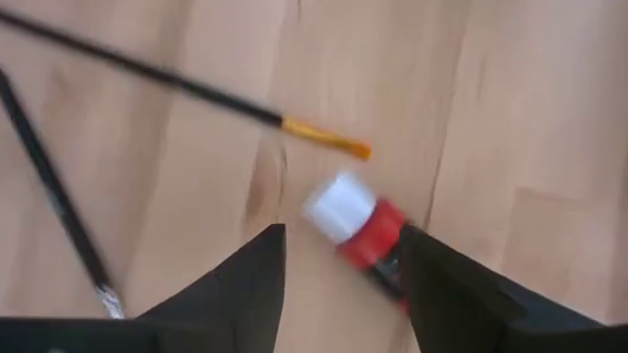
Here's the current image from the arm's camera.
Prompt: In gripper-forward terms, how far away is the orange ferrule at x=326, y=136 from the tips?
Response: About 84 mm.

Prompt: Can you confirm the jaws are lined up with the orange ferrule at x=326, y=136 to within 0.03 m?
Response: Yes.

